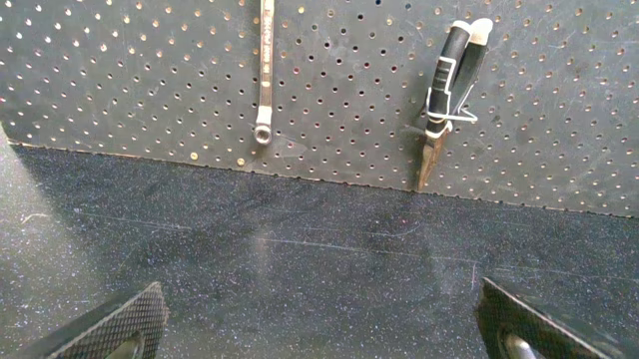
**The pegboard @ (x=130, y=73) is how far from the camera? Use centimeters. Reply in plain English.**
31.2 cm or so.

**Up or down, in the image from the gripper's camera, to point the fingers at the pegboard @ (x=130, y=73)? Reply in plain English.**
The gripper should go up.

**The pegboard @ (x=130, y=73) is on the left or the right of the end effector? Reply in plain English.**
Easy: left.

